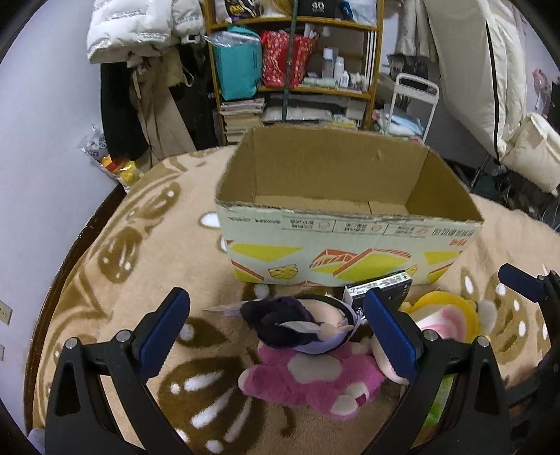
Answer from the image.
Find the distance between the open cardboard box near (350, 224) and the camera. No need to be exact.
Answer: 15 cm
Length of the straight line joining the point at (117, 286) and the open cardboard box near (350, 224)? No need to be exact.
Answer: 30 cm
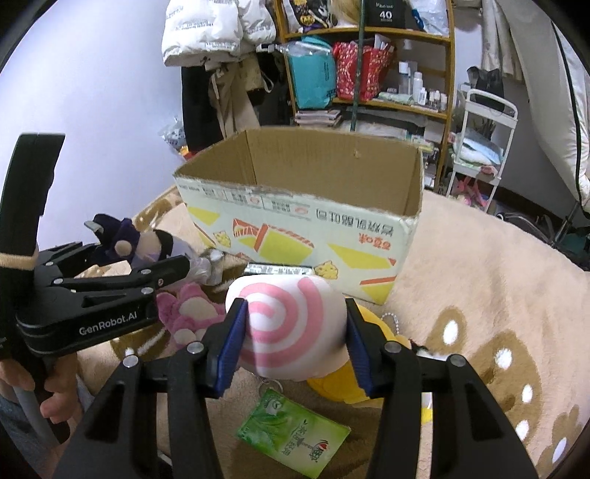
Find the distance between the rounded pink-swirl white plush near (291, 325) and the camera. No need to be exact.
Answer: 9 cm
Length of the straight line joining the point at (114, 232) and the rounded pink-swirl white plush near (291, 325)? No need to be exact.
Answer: 16 cm
